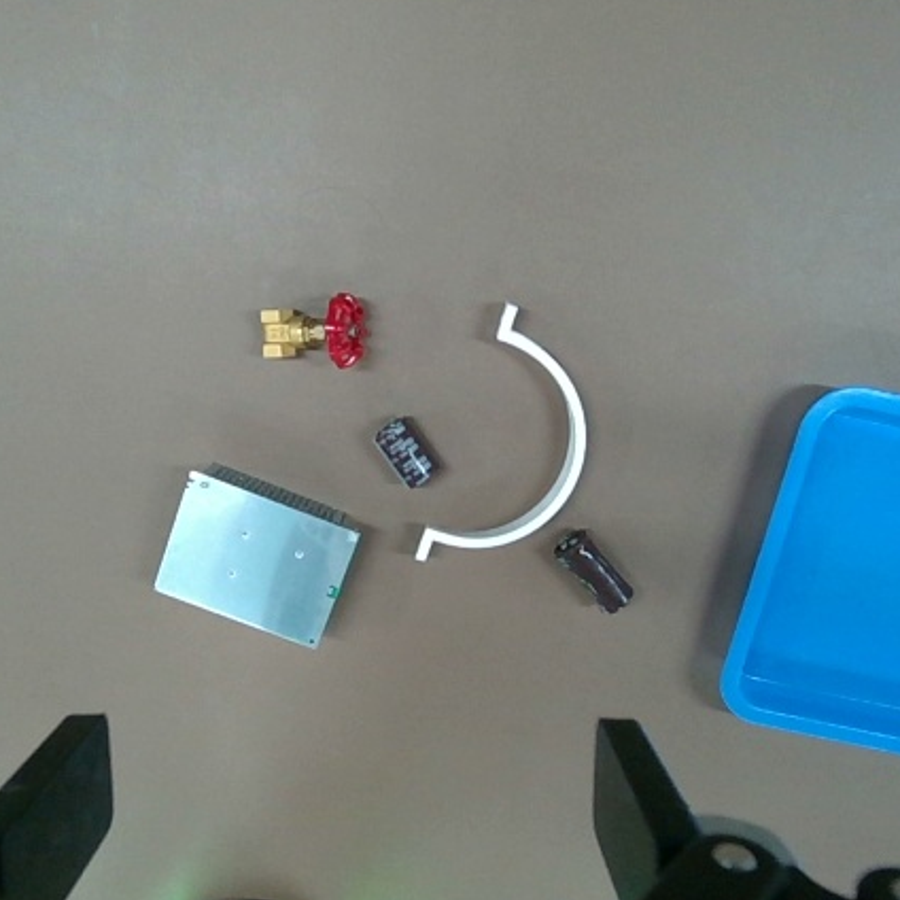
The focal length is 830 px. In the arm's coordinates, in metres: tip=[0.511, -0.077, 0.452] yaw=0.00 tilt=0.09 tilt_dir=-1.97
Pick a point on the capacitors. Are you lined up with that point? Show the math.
Capacitors: pixel (406, 453)
Spot straight below the gripper: (410, 436)
Error right in the image ≈ -0.003 m
Error up in the image ≈ -0.012 m
Image right, in the arm's axes = (cos(yaw), sin(yaw)) = (cos(0.00), sin(0.00)) = (1.000, 0.000)
Image up, in the arm's axes = (-sin(yaw), cos(yaw)) = (0.000, 1.000)
Move = error right · image right + error up · image up = -0.003 · (1.000, 0.000) + (-0.012) · (0.000, 1.000) = (-0.003, -0.012) m
New position = tip + move = (0.511, -0.077) + (-0.003, -0.012) = (0.508, -0.089) m
Length of the move = √((-0.003)² + (-0.012)²) = 0.012 m
Lined up (within 0.02 m)? 0.012 < 0.02, so yes
